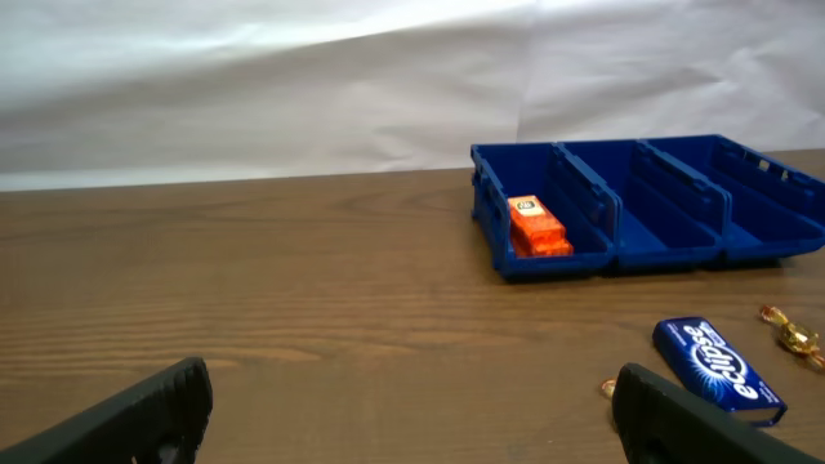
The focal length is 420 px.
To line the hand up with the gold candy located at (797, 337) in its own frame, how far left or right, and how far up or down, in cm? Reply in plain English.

The in-plane displacement from the gripper axis to the gold candy located at (797, 337) amounts to 28 centimeters right and 13 centimeters down.

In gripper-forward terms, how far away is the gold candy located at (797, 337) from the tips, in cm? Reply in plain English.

Ignoring sideways offset, the gold candy located at (797, 337) is ahead of the fingertips along the tool axis by 19 centimeters.

